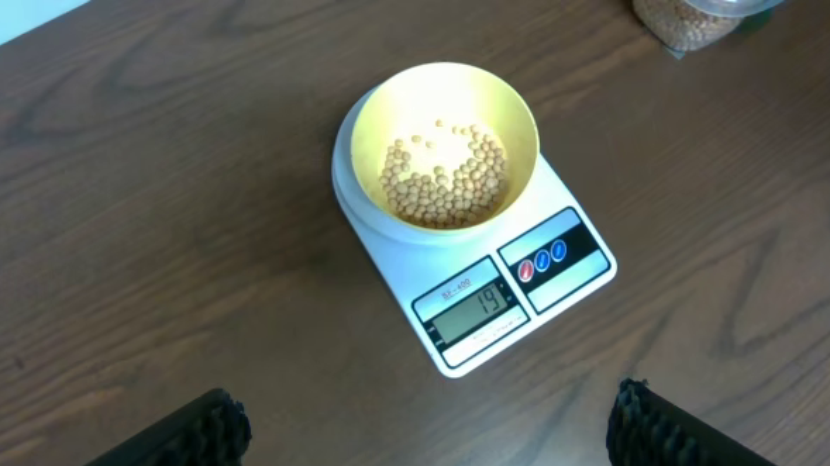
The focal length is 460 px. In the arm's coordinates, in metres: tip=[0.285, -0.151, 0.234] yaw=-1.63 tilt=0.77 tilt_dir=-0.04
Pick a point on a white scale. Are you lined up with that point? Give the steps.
White scale: pixel (484, 283)
Spot straight below the gripper: (430, 408)
Gap right in the picture: about 0.037 m
Gap up in the picture: about 0.085 m
Picture right, in the arm's axes = (cos(yaw), sin(yaw)) = (cos(-1.63), sin(-1.63)) = (-0.059, -0.998)
Picture up, in the arm's axes = (-sin(yaw), cos(yaw)) = (0.998, -0.059)
Move = gap right * picture right + gap up * picture up = 0.037 * (-0.059, -0.998) + 0.085 * (0.998, -0.059) = (0.083, -0.042) m
New position = tip + move = (0.285, -0.151) + (0.083, -0.042) = (0.368, -0.193) m
Length of the move = sqrt(0.083^2 + (-0.042)^2) = 0.093 m
Lined up (within 0.02 m)? 0.093 >= 0.02, so no
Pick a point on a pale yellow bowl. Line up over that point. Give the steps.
Pale yellow bowl: pixel (455, 93)
Spot straight below the gripper: (430, 408)
Gap right in the picture: about 0.017 m
Gap up in the picture: about 0.209 m
Picture right, in the arm's axes = (cos(yaw), sin(yaw)) = (cos(-1.63), sin(-1.63)) = (-0.059, -0.998)
Picture up, in the arm's axes = (-sin(yaw), cos(yaw)) = (0.998, -0.059)
Move = gap right * picture right + gap up * picture up = 0.017 * (-0.059, -0.998) + 0.209 * (0.998, -0.059) = (0.208, -0.029) m
New position = tip + move = (0.285, -0.151) + (0.208, -0.029) = (0.493, -0.180) m
Length of the move = sqrt(0.208^2 + (-0.029)^2) = 0.210 m
Already lined up (within 0.02 m)? 0.210 >= 0.02, so no
